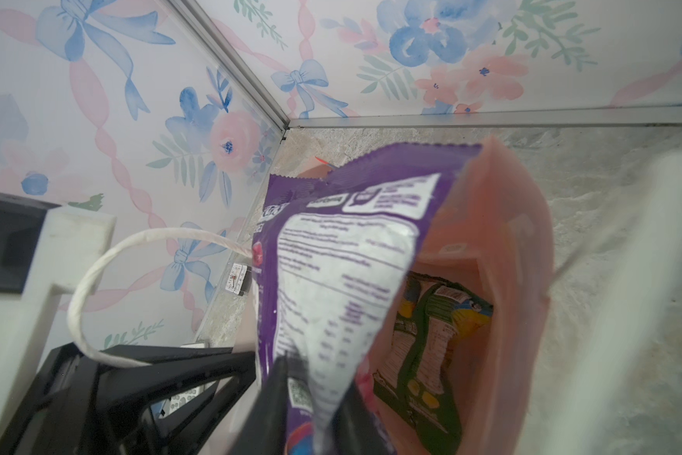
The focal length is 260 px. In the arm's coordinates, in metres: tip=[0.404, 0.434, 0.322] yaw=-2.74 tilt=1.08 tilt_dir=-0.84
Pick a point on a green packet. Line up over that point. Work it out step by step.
Green packet: pixel (420, 386)
Where the gripper would land: (416, 376)
Error right in the picture ≈ 0.003 m
Error up in the picture ≈ -0.007 m
Picture right, in the arm's axes = (cos(yaw), sin(yaw)) = (cos(-2.74), sin(-2.74)) = (-0.920, -0.391)
Picture up, in the arm's axes = (-sin(yaw), cos(yaw)) = (0.391, -0.920)
Move = error right × picture right + error up × picture up = 0.003 × (-0.920, -0.391) + (-0.007) × (0.391, -0.920) = (-0.005, 0.005) m
New position = tip + move = (0.404, 0.434) + (-0.005, 0.005) = (0.399, 0.439) m
Distance to move = √((-0.005)² + 0.005²) = 0.007 m
Already lined up (within 0.02 m)? 0.007 < 0.02, so yes
